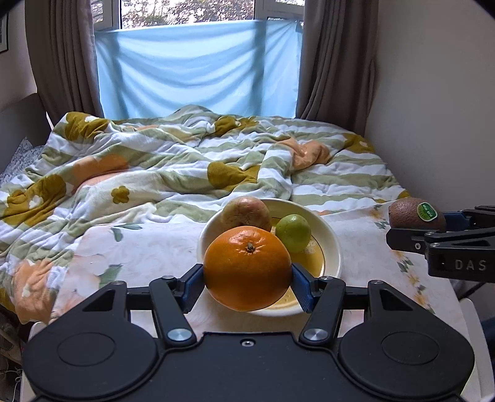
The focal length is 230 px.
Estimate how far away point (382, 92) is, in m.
0.97
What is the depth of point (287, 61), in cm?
118.3
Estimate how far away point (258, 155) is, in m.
0.85
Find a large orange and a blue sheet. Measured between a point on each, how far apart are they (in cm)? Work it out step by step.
Large orange: at (246, 264), depth ≈ 11.6 cm
Blue sheet: at (239, 67), depth ≈ 119.3 cm
Offset across the image ≈ 92.7 cm
Depth offset = 119.3 - 11.6 = 107.7 cm
Straight-line distance = √(offset across the image² + depth offset²) = √(92.7² + 107.7²) = 142.1 cm
